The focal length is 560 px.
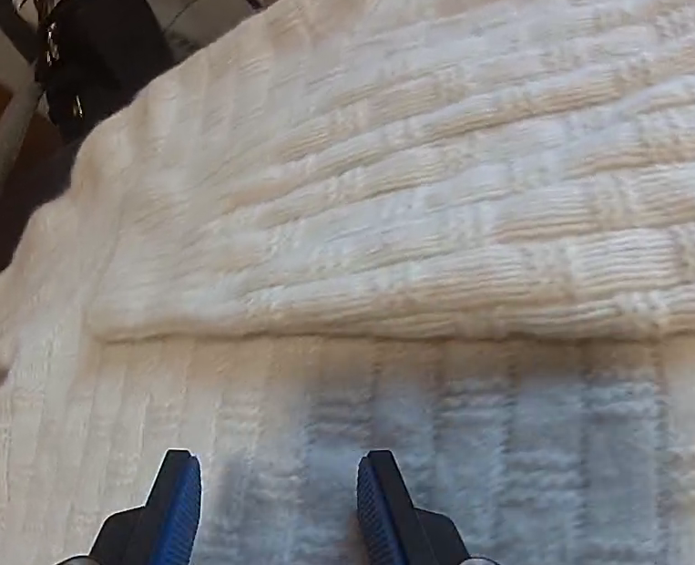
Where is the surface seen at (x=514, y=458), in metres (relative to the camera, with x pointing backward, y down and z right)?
(-0.112, 0.037, 0.036)

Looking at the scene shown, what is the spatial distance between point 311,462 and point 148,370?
0.265 feet

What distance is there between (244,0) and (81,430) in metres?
0.624

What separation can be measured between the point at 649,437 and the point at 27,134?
92.3 centimetres

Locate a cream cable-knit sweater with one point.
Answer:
[473, 226]

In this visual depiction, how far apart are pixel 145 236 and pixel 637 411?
198 mm

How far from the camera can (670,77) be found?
13.0 centimetres

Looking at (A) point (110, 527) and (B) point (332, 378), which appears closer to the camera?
(A) point (110, 527)

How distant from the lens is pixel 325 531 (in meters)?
0.125

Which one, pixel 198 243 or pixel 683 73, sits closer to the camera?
pixel 683 73

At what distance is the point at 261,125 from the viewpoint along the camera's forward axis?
0.224 meters

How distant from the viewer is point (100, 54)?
1.997 feet

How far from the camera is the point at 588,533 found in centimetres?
9.6

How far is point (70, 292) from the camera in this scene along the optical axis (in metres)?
0.240

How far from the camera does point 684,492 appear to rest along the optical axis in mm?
90

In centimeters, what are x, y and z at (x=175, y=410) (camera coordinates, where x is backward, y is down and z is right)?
(-17.1, 4.1, -5.5)

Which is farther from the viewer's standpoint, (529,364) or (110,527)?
(529,364)

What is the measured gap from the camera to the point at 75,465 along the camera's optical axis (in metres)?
0.184
